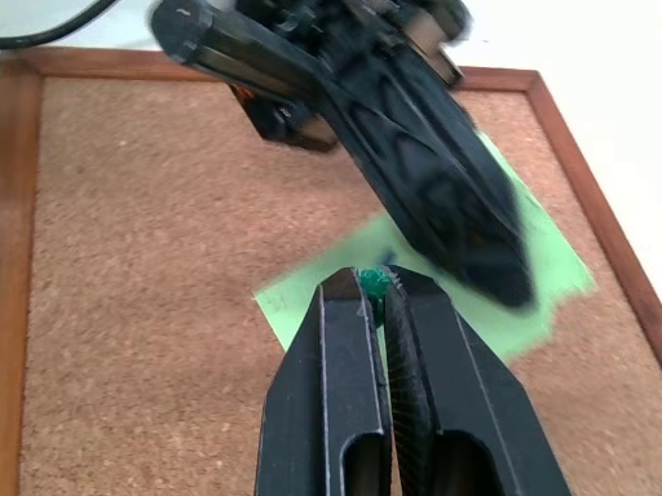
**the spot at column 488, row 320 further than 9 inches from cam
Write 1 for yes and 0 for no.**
0

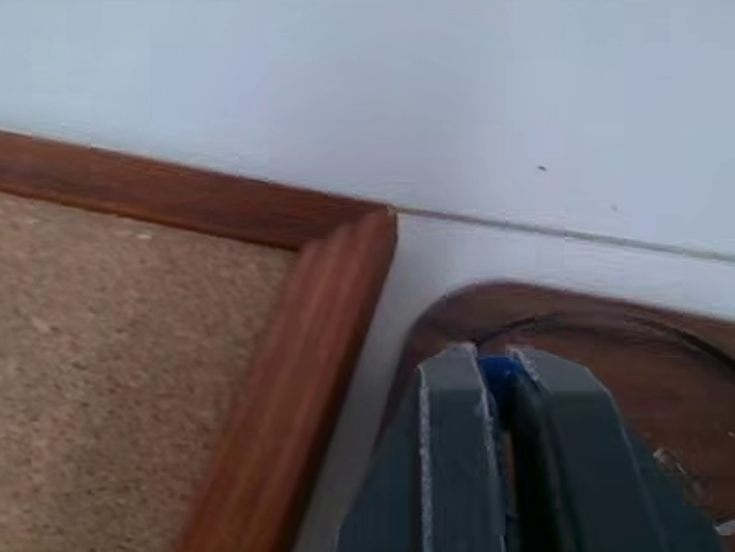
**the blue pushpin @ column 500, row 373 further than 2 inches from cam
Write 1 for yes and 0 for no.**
1

